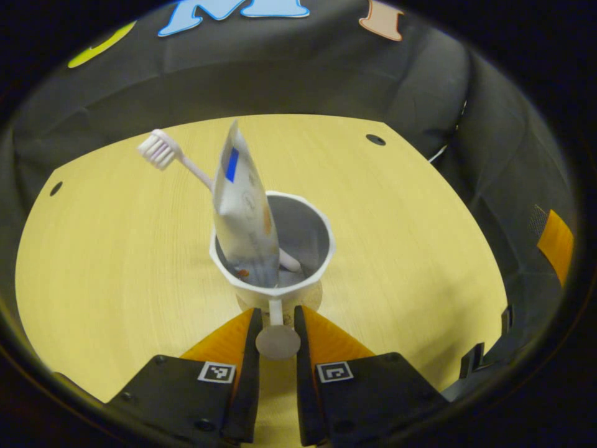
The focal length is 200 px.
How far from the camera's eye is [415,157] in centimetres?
47.6

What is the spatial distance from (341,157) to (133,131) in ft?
1.905

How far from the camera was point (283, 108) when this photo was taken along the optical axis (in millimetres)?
465

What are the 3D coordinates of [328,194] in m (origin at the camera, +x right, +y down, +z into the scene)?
(0.050, -0.055, 0.323)

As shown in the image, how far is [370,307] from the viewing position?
0.226 metres

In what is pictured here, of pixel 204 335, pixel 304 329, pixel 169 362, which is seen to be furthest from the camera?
pixel 204 335

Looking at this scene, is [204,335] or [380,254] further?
[380,254]

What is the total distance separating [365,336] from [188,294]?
8.87 inches

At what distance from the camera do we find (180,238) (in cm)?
23.4

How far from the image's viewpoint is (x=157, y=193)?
26.8cm

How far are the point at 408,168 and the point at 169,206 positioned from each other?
1.695ft

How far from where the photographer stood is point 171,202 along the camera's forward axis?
0.264 meters

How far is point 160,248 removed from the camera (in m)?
0.219

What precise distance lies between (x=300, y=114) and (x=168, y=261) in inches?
20.97

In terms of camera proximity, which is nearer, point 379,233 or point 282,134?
point 379,233

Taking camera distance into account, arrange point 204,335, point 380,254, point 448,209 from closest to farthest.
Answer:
point 204,335, point 380,254, point 448,209

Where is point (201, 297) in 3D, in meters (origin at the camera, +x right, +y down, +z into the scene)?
(-0.111, 0.098, 0.198)

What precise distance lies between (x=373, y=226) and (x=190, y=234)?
27.0 centimetres

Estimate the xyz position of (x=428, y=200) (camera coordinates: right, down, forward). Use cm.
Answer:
(28.9, -6.2, 37.0)

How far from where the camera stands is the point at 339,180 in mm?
349

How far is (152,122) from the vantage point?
37.5 centimetres

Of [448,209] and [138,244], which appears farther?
[448,209]

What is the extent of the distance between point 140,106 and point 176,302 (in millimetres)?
559
